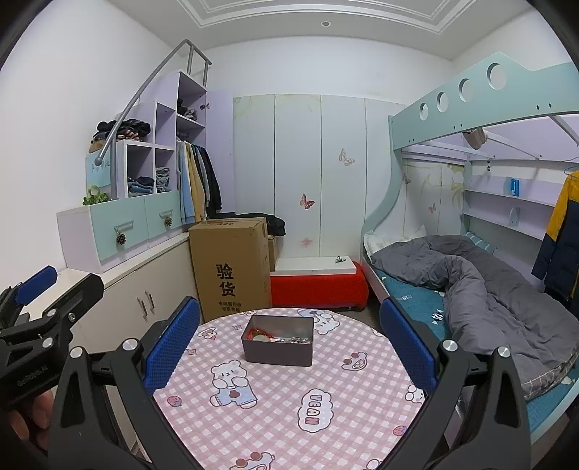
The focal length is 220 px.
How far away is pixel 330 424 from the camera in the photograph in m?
0.255

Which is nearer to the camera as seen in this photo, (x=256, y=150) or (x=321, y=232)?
(x=256, y=150)

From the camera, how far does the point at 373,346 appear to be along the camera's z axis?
0.439m

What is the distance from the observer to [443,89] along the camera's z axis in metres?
0.780

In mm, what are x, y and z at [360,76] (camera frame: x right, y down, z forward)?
(650, -1446, 1570)

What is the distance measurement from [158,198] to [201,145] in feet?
2.666

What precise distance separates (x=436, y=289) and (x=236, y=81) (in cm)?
227.7

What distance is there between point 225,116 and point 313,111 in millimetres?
746

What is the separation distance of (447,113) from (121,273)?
1707 mm

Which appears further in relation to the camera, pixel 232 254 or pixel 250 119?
pixel 250 119

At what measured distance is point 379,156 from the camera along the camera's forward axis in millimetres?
1727

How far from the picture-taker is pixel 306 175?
1815 millimetres

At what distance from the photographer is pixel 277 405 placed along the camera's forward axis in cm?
30.4

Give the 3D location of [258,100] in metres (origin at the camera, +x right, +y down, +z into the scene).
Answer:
(-0.262, -1.174, 1.674)

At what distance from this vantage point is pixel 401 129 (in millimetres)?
1431

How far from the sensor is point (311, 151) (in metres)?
1.762

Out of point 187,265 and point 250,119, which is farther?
point 250,119
